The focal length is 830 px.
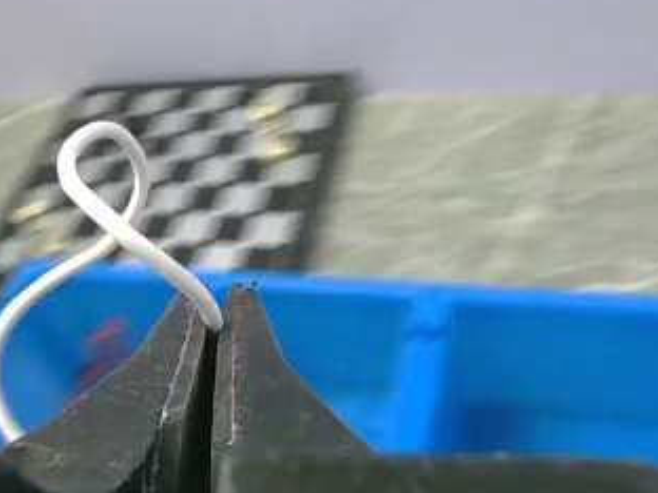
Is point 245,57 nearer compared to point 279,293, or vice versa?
point 279,293

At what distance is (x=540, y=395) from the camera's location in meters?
0.547

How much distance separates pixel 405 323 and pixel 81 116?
0.496 metres

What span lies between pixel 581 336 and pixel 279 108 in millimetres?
407

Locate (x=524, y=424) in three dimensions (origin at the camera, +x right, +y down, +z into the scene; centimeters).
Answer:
(12.6, 11.5, 56.0)

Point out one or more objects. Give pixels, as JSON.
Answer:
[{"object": "white cable", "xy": [95, 178]}]

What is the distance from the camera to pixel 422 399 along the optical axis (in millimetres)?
463

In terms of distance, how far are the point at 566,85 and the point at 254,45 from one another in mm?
303

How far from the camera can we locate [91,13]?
850 millimetres

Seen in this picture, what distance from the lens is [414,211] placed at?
710mm

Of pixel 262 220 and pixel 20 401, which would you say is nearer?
pixel 20 401

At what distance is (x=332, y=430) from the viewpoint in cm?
8.4

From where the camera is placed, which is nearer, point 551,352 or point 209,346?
point 209,346

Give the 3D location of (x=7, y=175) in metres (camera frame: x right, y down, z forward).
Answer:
(-0.345, -0.075, 0.857)

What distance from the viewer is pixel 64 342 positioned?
0.626 metres

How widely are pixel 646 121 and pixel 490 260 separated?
198mm

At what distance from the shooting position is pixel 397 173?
0.743 m

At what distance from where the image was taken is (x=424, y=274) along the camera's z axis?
2.171ft
